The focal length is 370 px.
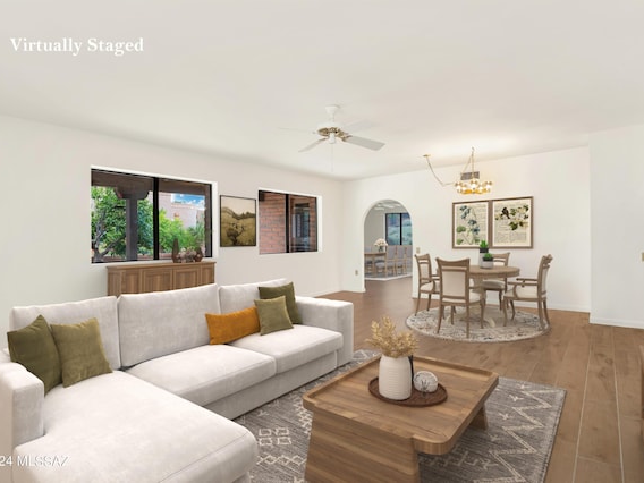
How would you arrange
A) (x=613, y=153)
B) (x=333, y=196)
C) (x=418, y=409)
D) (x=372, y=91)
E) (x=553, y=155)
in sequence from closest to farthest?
(x=418, y=409), (x=372, y=91), (x=613, y=153), (x=553, y=155), (x=333, y=196)

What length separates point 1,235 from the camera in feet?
13.5

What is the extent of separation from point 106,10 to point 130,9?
0.17 m

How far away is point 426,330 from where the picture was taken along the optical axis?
4.86 m

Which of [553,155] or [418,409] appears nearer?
[418,409]

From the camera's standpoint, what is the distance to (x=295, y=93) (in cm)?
356

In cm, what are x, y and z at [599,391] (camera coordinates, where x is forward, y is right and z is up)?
(289, 225, -122)

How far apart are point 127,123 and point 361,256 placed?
5449mm

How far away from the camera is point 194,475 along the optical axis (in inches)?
55.5

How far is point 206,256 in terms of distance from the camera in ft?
20.1

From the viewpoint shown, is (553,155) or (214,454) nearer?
(214,454)

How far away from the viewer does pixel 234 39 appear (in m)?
2.64

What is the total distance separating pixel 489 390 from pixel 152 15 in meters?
3.15

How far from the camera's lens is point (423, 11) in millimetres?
2299

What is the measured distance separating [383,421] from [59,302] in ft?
14.1

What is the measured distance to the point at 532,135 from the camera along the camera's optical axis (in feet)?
16.3

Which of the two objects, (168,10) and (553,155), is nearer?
(168,10)

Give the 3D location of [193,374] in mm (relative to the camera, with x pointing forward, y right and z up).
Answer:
(2362, -818, -849)

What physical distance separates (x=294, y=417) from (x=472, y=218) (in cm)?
545

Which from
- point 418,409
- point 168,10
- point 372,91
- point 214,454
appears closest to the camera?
point 214,454

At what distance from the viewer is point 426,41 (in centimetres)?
263

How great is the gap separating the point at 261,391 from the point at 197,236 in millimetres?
3875

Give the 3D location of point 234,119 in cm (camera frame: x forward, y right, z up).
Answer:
(430, -102, 142)
